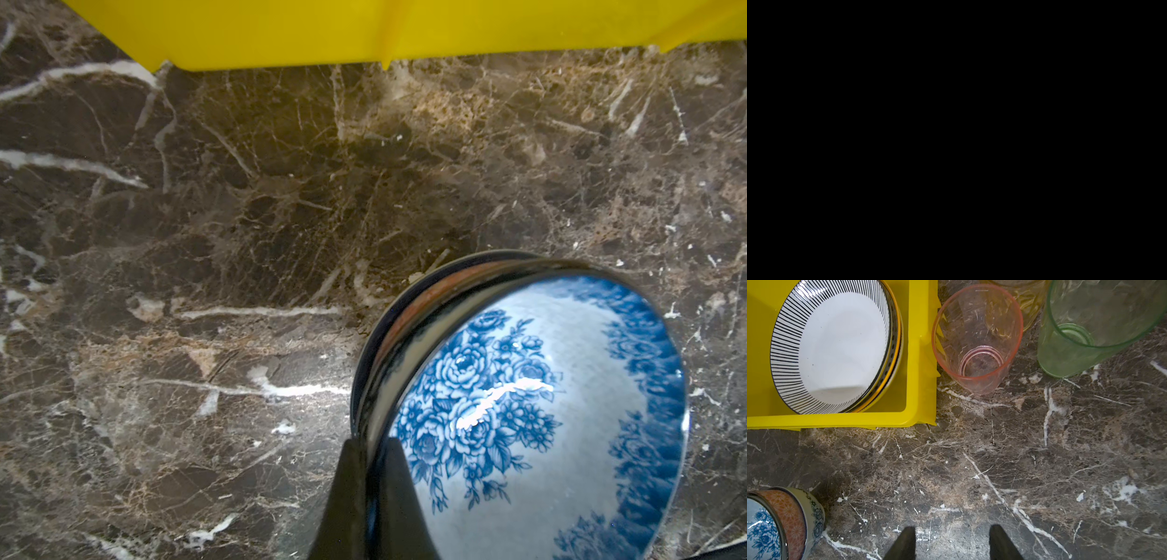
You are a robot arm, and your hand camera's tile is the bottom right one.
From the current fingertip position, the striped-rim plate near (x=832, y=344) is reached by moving 7.4 inches left, 3.2 inches up and 9.8 inches forward.
